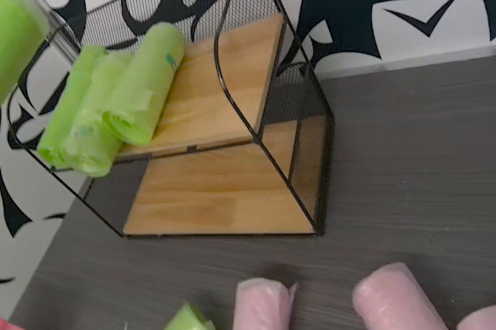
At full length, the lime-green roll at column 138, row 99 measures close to 135 millimeters.
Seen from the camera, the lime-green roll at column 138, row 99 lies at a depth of 411 millimeters.
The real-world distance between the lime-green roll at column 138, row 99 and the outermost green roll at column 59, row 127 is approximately 112 millimeters.
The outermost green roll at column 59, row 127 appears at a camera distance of 466 millimeters.
